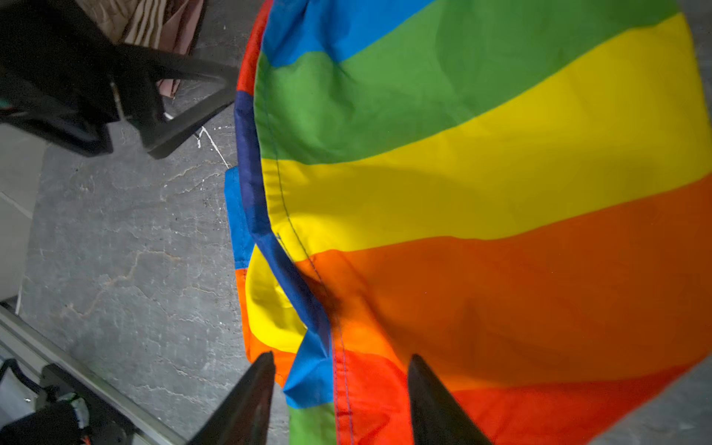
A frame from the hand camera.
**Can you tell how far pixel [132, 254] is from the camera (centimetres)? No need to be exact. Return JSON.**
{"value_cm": 33}

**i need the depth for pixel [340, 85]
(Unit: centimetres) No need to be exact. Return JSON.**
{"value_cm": 17}

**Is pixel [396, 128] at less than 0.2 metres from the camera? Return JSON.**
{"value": true}

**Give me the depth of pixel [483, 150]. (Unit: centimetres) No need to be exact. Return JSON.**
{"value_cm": 15}

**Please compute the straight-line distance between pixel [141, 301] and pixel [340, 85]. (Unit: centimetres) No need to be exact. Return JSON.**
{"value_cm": 35}

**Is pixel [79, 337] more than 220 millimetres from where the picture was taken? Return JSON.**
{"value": true}

